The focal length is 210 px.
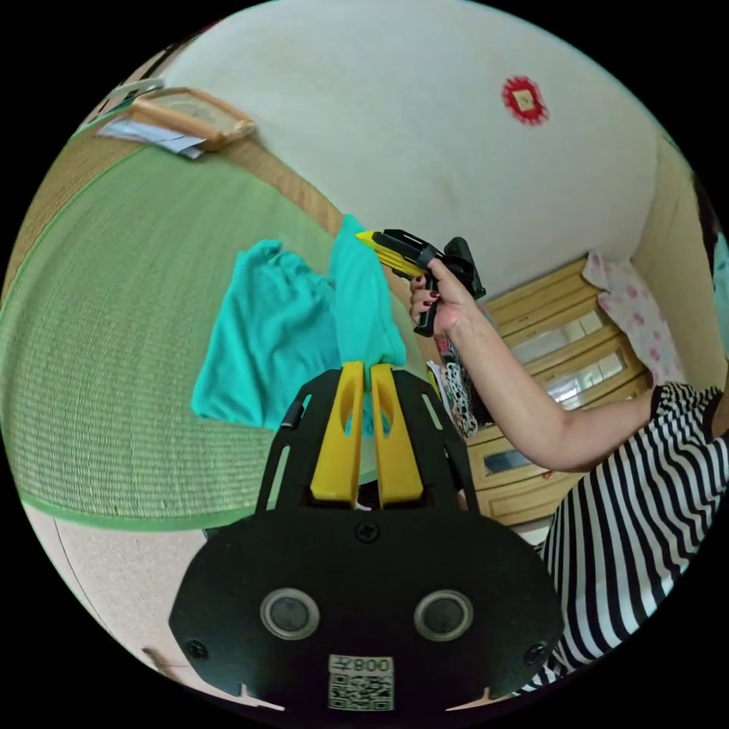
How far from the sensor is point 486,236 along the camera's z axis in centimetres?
100.9

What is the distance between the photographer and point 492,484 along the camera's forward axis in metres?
1.456

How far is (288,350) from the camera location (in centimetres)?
30.4

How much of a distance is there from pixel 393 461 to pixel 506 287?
6.715ft

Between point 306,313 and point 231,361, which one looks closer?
point 231,361

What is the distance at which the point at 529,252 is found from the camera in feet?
3.771

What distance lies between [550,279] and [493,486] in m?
1.839

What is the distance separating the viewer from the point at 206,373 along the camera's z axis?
19.0 centimetres

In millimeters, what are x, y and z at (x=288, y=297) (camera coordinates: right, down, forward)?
(-134, -127, 337)

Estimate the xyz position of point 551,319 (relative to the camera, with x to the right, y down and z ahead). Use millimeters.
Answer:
(1500, -434, 1329)

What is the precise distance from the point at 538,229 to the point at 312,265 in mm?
1504

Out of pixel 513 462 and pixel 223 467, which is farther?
pixel 513 462

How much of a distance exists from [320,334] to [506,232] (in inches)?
53.77

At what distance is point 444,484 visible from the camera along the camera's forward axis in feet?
0.209

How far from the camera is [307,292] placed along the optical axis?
374mm

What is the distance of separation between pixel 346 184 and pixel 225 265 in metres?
0.716

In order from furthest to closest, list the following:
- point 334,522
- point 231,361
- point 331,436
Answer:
point 231,361, point 331,436, point 334,522

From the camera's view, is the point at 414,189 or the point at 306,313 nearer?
the point at 306,313

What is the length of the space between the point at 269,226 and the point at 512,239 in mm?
1430

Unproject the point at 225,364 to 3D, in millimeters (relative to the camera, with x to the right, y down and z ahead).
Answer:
(-162, -9, 215)

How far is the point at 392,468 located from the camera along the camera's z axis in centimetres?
7.0

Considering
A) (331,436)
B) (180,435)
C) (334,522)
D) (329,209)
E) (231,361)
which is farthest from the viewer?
(329,209)

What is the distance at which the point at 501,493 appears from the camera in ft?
4.604
